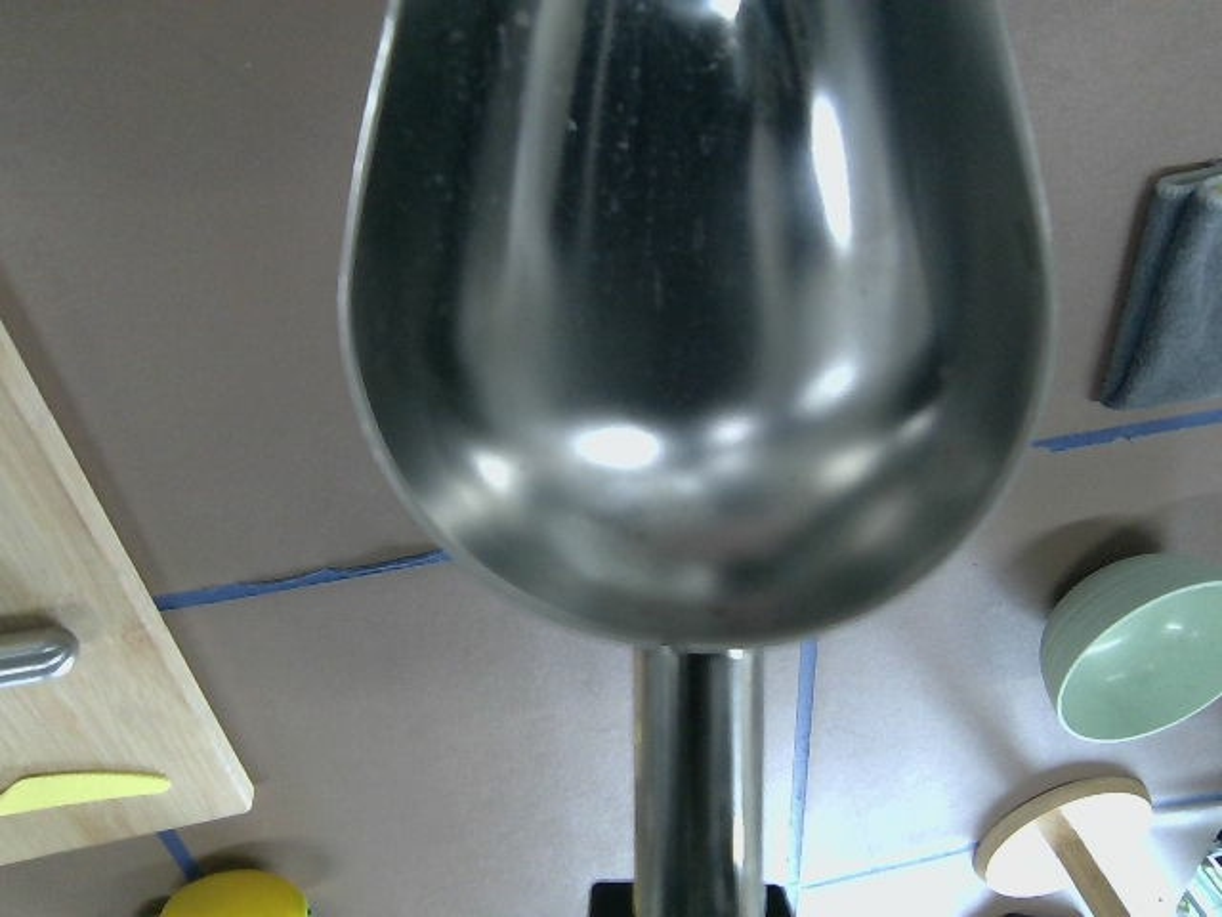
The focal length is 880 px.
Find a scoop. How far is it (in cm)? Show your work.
Pixel: (694, 285)
Endpoints: (380, 458), (1011, 458)
Apparent span = 1011 − 380 = 631 px
Physical span ≈ 9.5 cm
Distance from the camera = focal length × physical span / apparent span = 880 × 9.5 / 631 = 13.2 cm
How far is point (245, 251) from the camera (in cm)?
34.0
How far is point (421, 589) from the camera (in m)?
0.451
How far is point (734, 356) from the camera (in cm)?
13.2
